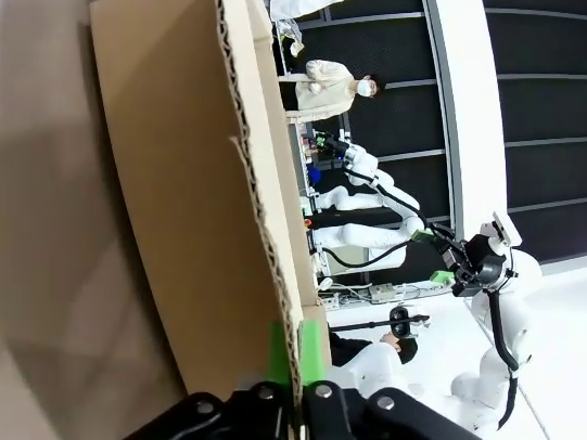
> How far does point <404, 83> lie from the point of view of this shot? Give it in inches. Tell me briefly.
From the viewpoint of this photo, point <404, 83> is 179 inches away.
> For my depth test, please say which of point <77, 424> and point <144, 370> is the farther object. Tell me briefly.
Between point <77, 424> and point <144, 370>, the more distant from the lens is point <144, 370>.
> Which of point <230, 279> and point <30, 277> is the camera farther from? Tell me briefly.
Of the pair point <230, 279> and point <30, 277>, the one farther out is point <230, 279>.
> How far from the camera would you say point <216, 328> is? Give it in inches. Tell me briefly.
Seen from the camera, point <216, 328> lies at a depth of 9 inches.
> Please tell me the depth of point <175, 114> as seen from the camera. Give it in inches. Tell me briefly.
From the lens, point <175, 114> is about 8 inches away.
